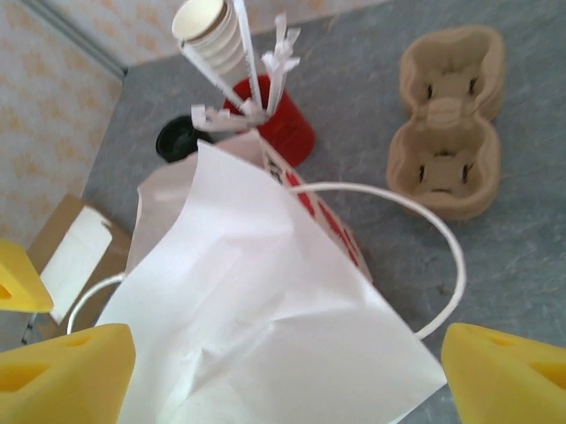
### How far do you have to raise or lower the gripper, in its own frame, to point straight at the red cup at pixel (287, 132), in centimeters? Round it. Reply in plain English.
The up/down move of the end effector in its own frame that lines it up with the red cup at pixel (287, 132) is 4 centimeters down.

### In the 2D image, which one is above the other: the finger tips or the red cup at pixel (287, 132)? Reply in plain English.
The red cup at pixel (287, 132) appears above the finger tips in the 2D image.

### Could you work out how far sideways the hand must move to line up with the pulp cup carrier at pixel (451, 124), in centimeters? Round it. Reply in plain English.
Measured sideways from the fingers, the position of the pulp cup carrier at pixel (451, 124) is 17 centimeters to the right.

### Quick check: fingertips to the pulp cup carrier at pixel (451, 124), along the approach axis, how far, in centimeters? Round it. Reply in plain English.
Ignoring sideways offset, the pulp cup carrier at pixel (451, 124) is ahead of the fingertips along the tool axis by 29 centimeters.

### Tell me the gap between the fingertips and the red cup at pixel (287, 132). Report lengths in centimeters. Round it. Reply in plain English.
From the end effector fingertips to the red cup at pixel (287, 132) it is 40 centimeters.

